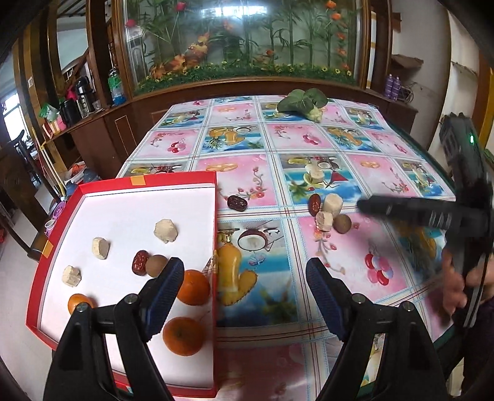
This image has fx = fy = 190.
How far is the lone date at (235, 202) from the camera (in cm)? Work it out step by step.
True size ≈ 2.7 cm
Edge pixels: (227, 199), (246, 207)
Size in pixels = √((246 - 227)² + (207 - 199)²) = 21 px
Depth = focal length · true size / size in pixels = 190 · 2.7 / 21 = 24.4 cm
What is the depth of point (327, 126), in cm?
43.6
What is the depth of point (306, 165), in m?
0.31
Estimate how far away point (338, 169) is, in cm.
30.2
